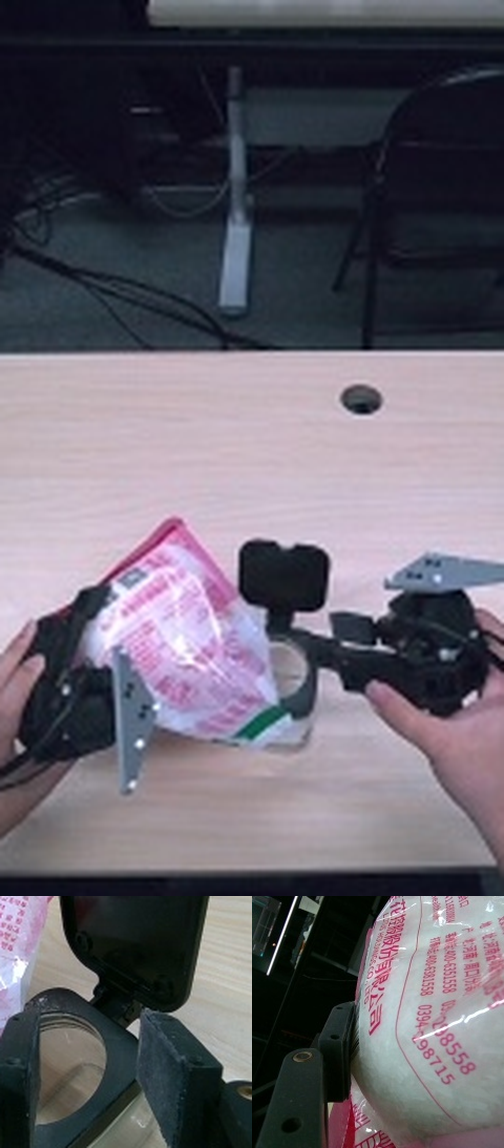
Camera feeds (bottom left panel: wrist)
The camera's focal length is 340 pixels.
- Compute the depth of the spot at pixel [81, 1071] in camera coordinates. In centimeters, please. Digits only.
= 23.9
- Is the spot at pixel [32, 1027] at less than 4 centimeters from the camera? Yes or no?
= No.
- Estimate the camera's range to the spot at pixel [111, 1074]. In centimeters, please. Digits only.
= 14.8
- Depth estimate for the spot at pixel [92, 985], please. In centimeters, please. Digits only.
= 28.2
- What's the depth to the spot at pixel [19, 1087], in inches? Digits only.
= 2.8
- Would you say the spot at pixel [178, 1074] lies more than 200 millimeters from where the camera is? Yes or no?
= No.
